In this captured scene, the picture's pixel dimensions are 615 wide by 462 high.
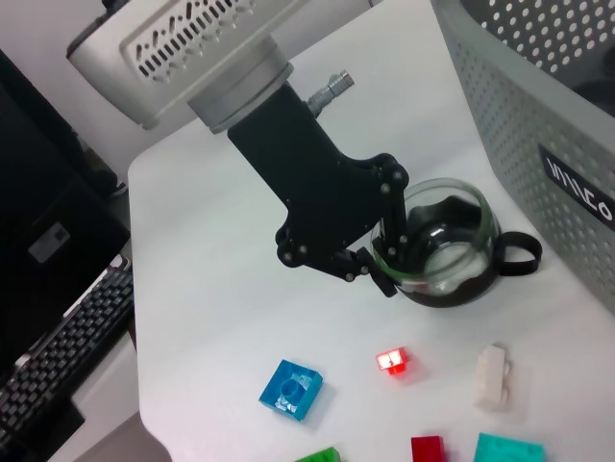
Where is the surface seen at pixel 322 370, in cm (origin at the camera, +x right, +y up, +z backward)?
(0.6, -8.9, -38.5)

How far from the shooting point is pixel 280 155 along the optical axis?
0.265 meters

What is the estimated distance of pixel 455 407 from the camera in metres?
0.326

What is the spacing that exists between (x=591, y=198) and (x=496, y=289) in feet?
0.416

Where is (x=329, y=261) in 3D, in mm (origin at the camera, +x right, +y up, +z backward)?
(8, -14, -304)

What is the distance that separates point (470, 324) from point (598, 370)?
0.245 ft

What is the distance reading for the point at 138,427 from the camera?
72.3 centimetres

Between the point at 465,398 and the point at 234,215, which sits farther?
the point at 234,215

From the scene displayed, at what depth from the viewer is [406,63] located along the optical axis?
0.583 metres

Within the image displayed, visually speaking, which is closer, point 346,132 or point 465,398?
point 465,398

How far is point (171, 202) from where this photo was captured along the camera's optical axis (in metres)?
0.622

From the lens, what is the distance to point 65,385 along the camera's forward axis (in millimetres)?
780

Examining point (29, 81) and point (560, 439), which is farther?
point (29, 81)

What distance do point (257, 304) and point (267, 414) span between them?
97 millimetres

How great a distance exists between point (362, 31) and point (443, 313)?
1.355ft

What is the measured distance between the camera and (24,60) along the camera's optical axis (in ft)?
2.234

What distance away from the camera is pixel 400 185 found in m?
0.284
